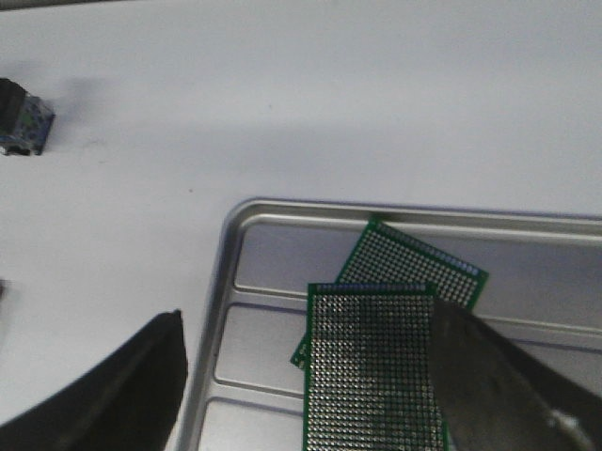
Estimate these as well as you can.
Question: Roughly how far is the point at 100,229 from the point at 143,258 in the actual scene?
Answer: around 3.6 centimetres

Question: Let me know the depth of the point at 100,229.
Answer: around 27.1 centimetres

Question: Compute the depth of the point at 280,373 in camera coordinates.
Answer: around 21.3 centimetres

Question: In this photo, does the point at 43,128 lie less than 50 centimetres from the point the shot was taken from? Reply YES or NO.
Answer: YES

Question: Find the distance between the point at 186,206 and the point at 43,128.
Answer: around 12.2 centimetres

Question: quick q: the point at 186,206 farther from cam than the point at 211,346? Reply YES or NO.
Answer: YES

